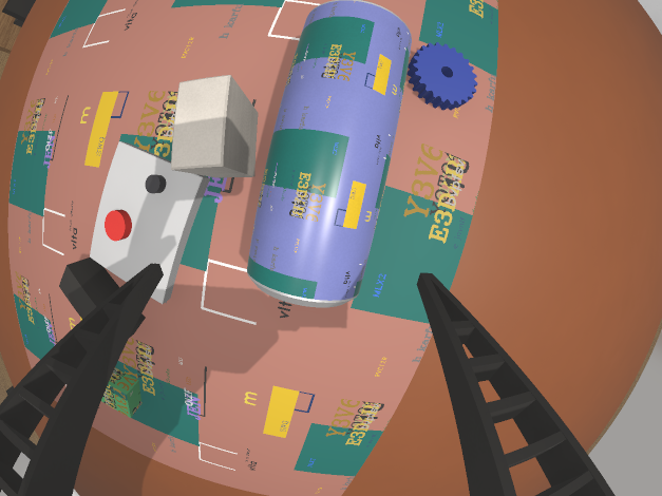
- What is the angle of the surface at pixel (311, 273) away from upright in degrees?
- 84°
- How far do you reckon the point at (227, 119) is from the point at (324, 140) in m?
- 0.04 m
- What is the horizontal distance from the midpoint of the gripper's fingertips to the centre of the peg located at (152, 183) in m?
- 0.09 m
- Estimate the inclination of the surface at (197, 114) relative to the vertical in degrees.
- 90°
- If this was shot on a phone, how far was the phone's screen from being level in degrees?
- 11°
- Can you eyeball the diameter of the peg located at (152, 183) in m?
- 0.01 m
